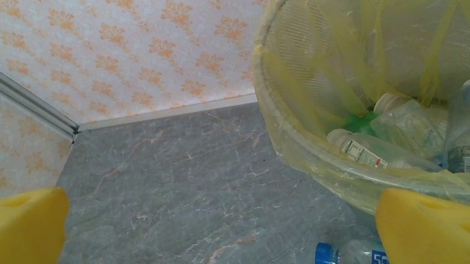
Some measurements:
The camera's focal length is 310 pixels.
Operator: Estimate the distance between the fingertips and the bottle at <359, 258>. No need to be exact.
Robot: ~33 cm
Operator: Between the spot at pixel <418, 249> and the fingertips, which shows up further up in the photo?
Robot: the fingertips
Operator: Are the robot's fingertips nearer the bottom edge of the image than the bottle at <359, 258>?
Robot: no
